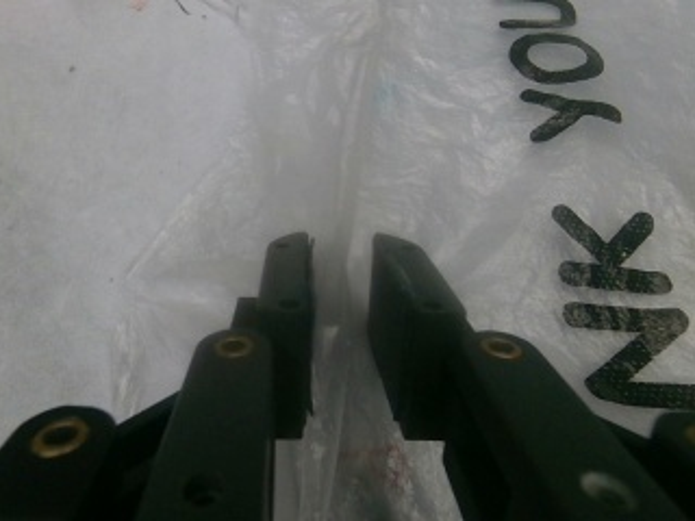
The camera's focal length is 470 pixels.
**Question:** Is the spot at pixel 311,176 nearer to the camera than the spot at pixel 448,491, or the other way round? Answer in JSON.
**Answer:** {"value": "spot at pixel 448,491"}

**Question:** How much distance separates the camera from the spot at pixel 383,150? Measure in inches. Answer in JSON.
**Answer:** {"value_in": 4.9}

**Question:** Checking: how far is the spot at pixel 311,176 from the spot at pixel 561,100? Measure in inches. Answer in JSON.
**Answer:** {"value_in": 3.2}

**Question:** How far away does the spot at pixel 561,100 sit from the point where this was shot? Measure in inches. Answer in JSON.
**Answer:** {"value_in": 5.8}

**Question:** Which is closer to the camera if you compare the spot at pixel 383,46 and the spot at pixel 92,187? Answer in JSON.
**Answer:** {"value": "spot at pixel 92,187"}

